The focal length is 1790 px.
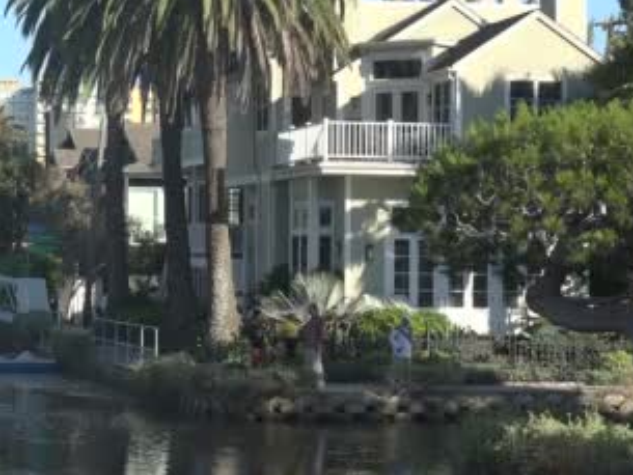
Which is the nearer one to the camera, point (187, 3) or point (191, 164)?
point (187, 3)

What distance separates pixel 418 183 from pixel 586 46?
601 inches

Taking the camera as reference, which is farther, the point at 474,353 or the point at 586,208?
the point at 474,353

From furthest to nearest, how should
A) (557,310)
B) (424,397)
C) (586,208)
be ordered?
(424,397)
(586,208)
(557,310)

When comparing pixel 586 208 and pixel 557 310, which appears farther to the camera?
pixel 586 208

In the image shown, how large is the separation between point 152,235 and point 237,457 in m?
40.3

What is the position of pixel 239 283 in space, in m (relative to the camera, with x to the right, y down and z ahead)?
(-2.44, 1.45, 56.79)

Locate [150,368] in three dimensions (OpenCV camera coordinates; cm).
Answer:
(-420, 331, 4514)

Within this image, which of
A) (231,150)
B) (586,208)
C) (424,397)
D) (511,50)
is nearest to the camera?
(586,208)

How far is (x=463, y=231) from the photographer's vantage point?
35.1 m

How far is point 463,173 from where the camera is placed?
35.5 meters

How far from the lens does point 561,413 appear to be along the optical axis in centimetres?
4003

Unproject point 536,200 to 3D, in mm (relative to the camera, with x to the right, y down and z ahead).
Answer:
(4176, -713, 34388)

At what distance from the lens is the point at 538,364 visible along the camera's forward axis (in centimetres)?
4365

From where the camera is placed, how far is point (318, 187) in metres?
49.2

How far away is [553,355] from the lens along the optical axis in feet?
144

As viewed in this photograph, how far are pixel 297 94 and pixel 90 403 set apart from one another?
10.2m

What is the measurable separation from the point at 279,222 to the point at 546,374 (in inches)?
498

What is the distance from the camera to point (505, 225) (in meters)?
35.3

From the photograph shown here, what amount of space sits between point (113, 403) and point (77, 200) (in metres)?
28.0

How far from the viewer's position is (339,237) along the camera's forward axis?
4834cm

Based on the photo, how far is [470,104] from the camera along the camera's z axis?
4842 centimetres

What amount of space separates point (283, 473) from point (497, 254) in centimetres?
607
